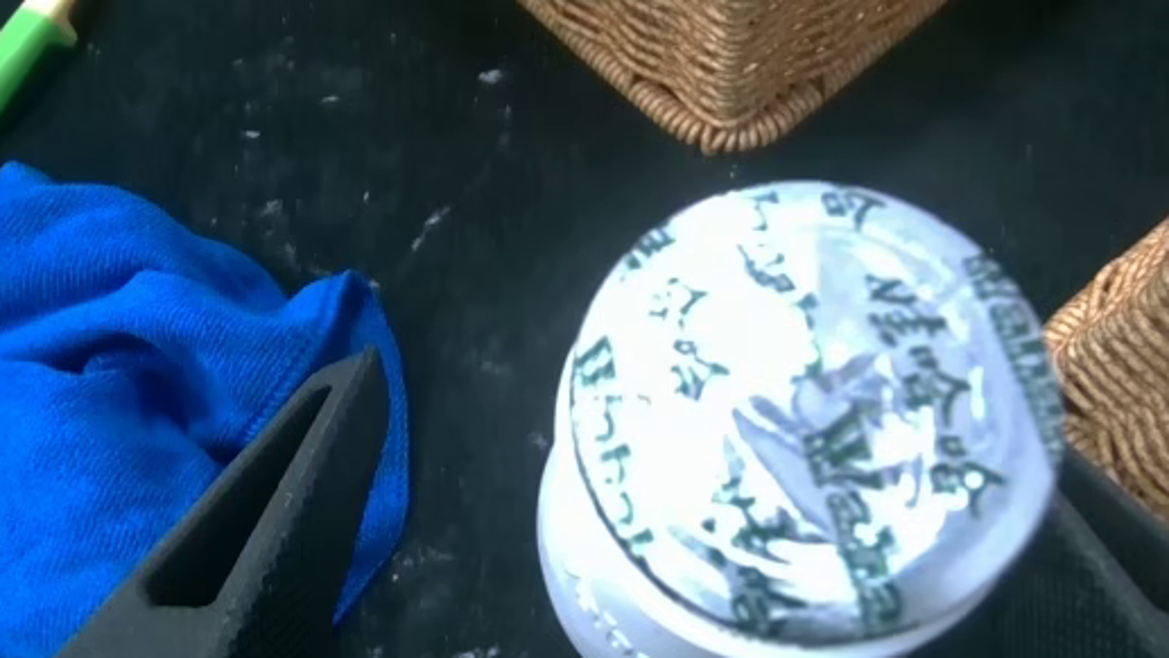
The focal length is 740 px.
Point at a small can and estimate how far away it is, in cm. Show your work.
Location: (797, 489)
Edges: (608, 279), (953, 624)
Size in pixels = sqrt((953 - 608)^2 + (624 - 279)^2) = 488 px
Real size: about 4.8 cm
Distance = focal length * real size / size in pixels = 740 * 4.8 / 488 = 7.3 cm
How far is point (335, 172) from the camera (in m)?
0.230
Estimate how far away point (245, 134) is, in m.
0.239
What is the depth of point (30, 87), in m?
0.255
